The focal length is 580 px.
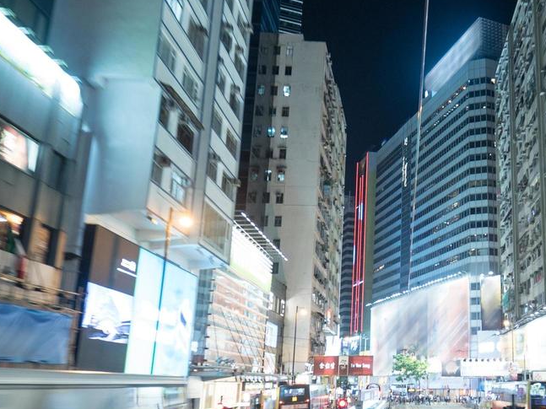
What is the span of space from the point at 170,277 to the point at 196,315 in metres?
5.84

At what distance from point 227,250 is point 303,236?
3012 cm

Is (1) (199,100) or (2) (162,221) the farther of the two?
(1) (199,100)

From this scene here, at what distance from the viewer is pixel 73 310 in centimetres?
2277

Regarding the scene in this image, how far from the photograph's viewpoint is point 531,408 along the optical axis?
22.9 metres

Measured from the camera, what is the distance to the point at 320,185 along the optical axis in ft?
235

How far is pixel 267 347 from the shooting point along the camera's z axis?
5097 cm

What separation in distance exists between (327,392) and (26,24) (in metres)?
50.0

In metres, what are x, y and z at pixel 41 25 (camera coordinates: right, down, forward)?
(-7.52, -6.21, 24.42)

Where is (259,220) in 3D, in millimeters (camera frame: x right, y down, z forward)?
(-743, 1907, 67779)

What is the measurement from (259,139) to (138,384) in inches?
2472

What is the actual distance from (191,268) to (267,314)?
55.1ft

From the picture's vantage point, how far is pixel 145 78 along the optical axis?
25552 mm

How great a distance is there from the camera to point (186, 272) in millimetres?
31918

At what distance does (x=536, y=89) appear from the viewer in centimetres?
5651

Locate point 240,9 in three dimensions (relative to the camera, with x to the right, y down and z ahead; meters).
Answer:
(-1.43, -11.92, 38.86)

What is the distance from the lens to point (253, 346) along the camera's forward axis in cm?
4482

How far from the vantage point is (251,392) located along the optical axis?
146 ft

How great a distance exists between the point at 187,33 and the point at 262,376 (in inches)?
1004
